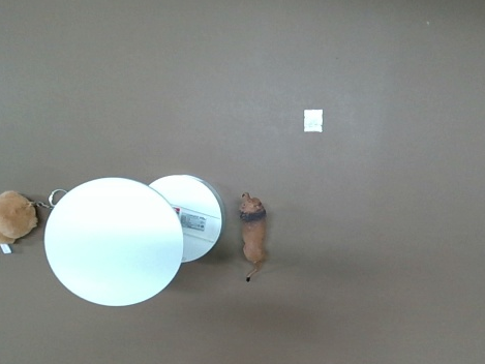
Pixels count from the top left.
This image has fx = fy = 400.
1. Could you tell me whether the white round-based stand at column 113, row 241 would fit into a gap 19 cm wide? Return JSON.
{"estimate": true}
2. how far away is the white round-based stand at column 113, row 241 from the camera in this shot
Give it in centimetres. Return JSON.
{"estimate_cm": 35.2}
3. Tell me the distance from the viewpoint to the tan plush at column 7, row 218. Give it in centimetres. Return JSON.
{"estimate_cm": 53.9}
